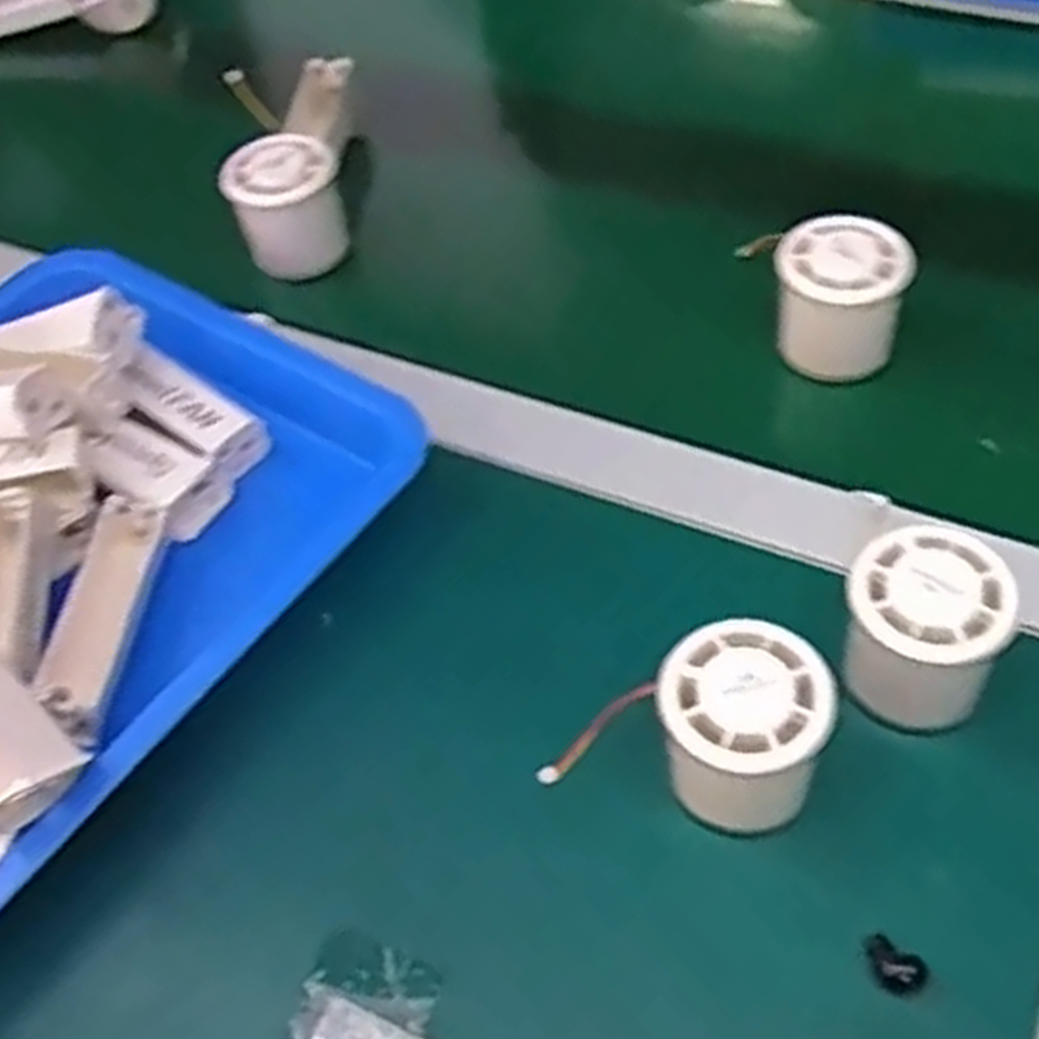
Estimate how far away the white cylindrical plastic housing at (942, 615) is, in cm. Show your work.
Endpoints: (930, 522), (930, 733)
Real size ≈ 7.9 cm
Size in pixels = 733 - 522 = 211 px
Focal length ≈ 1250 px
Distance = focal length × real size / size in pixels = 1250 × 7.9 / 211 = 46.8 cm
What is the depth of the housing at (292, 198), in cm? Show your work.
Endpoints: (283, 132), (283, 281)
Real size ≈ 8.2 cm
Size in pixels = 281 - 132 = 149 px
Distance = focal length × real size / size in pixels = 1250 × 8.2 / 149 = 68.8 cm
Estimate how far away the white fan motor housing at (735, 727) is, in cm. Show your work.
Endpoints: (746, 618), (746, 835)
Real size ≈ 7.9 cm
Size in pixels = 835 - 618 = 217 px
Distance = focal length × real size / size in pixels = 1250 × 7.9 / 217 = 45.5 cm
